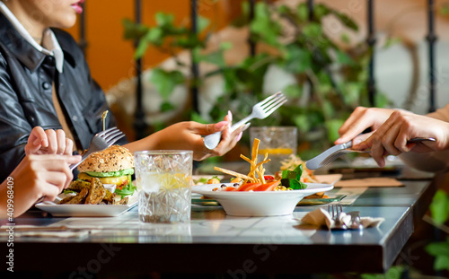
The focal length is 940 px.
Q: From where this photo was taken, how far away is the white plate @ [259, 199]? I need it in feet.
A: 5.7 ft
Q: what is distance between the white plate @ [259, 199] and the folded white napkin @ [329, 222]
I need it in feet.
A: 0.6 ft
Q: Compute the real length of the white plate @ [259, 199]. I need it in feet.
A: 0.9 ft
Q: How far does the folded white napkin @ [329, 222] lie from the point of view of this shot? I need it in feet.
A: 5.3 ft
